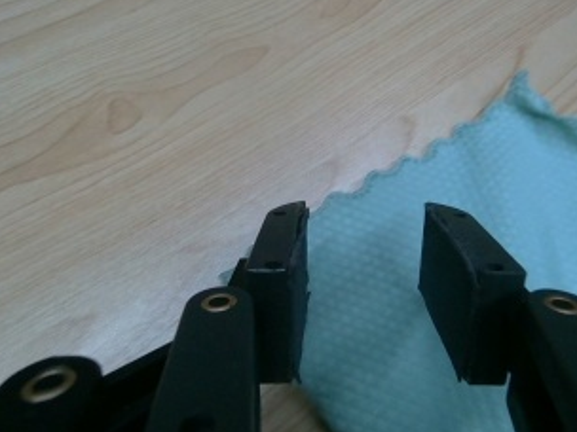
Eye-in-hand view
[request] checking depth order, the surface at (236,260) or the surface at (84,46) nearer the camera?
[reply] The surface at (236,260) is in front.
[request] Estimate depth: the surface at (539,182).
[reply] Somewhere near 130 mm.
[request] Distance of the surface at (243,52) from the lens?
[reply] It's roughly 158 mm from the lens.
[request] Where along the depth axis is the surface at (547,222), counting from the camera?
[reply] I'd estimate 123 mm.
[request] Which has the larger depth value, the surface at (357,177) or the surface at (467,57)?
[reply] The farther one is the surface at (467,57).
